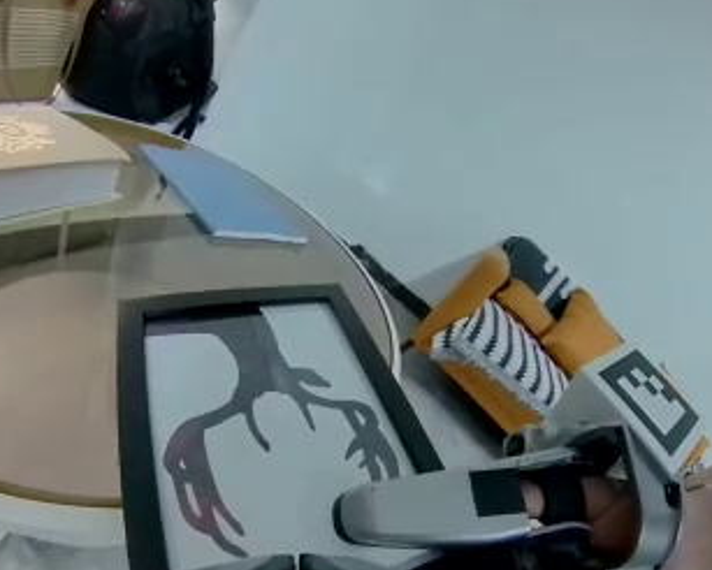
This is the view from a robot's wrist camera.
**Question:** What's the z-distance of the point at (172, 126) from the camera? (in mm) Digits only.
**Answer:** 863

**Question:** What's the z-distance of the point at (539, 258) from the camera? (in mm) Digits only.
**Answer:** 1681

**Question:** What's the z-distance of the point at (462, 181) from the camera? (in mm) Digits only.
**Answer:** 1788

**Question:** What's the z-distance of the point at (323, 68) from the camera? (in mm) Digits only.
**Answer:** 1356

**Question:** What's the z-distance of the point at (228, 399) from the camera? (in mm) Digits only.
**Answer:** 162

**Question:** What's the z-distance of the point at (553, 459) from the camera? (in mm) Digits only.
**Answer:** 138

